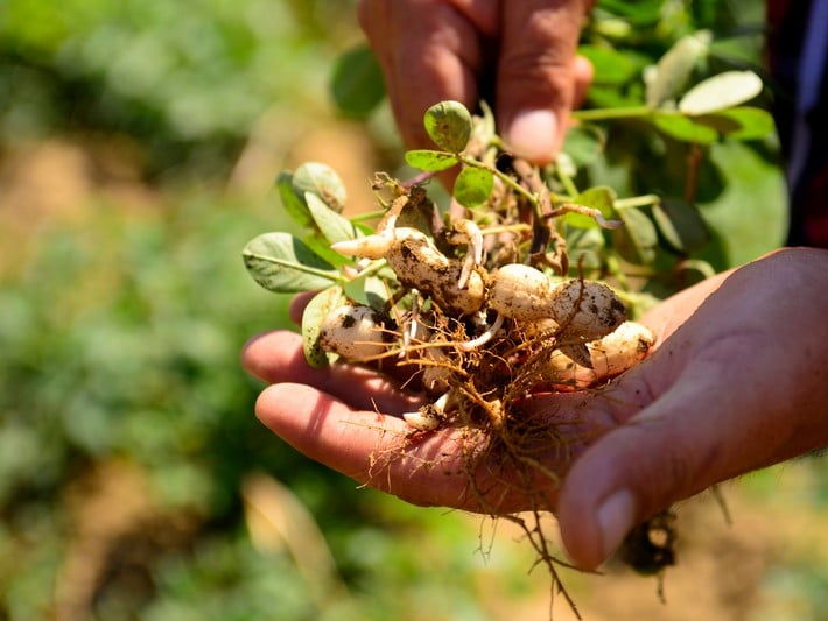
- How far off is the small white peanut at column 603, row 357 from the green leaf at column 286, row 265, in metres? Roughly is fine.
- 0.09 m
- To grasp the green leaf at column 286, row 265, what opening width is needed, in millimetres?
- 15 mm
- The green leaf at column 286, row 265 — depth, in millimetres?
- 364 mm
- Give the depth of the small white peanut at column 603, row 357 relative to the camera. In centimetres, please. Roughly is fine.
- 35 cm
